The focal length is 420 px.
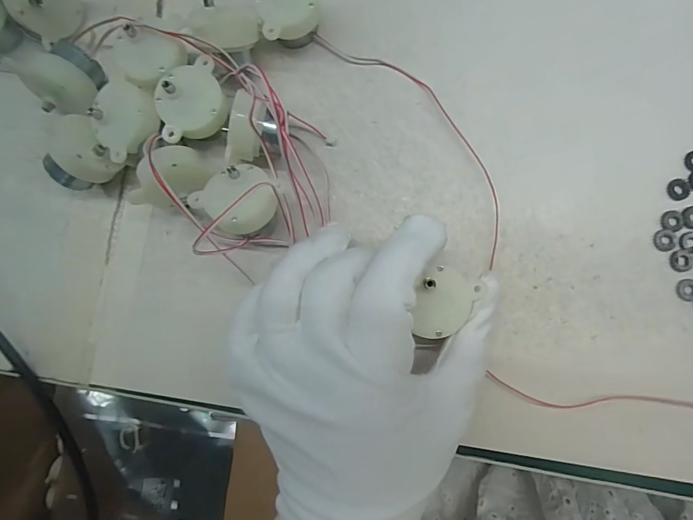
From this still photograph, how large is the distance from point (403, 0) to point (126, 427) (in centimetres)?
56.1

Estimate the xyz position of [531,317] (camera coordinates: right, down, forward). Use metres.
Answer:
(0.091, 0.028, 0.203)

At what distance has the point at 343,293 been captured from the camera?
165mm

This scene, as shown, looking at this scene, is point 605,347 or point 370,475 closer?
point 370,475

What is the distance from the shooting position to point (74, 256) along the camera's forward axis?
22.7 centimetres

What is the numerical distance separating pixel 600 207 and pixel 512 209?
0.043m

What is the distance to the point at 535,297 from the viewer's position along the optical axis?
0.670 feet

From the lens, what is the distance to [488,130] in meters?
0.215

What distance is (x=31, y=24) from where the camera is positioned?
224mm

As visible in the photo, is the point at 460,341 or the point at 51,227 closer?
the point at 460,341

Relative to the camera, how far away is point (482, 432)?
0.641 feet

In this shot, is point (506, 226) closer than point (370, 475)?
No

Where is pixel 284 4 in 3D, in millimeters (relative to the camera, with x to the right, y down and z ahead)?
(-30, -126, 209)

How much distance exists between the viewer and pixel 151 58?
208 mm

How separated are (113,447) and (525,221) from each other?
1.827ft

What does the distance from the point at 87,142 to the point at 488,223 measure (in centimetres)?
19.8

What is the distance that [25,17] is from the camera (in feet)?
0.723

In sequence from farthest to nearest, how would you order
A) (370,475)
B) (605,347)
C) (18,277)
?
(18,277) > (605,347) > (370,475)

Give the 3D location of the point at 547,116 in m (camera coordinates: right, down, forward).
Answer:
(0.104, -0.074, 0.212)

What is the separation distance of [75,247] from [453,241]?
0.197 meters

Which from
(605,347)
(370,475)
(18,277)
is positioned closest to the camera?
(370,475)

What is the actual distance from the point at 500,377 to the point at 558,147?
120 millimetres

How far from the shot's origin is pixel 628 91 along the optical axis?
0.209 metres
